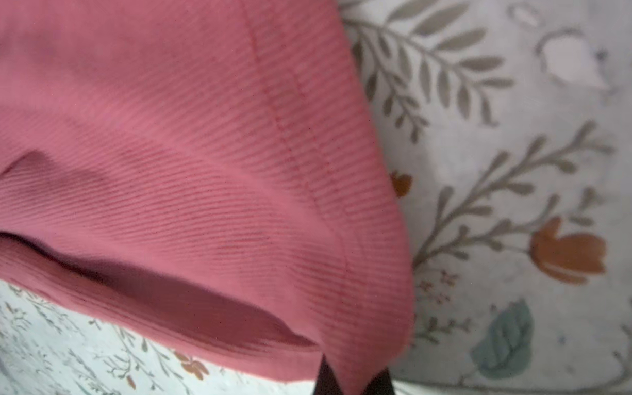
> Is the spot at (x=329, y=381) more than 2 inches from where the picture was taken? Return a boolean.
True
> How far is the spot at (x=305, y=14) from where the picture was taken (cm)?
Approx. 6.2 centimetres
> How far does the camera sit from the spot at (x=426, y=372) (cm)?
Approx. 9.1 centimetres
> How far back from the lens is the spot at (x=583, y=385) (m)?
Approx. 0.069 metres
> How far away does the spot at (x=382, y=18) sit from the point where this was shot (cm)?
Approx. 5.7 centimetres
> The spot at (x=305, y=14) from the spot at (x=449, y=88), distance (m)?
Approx. 0.029 metres
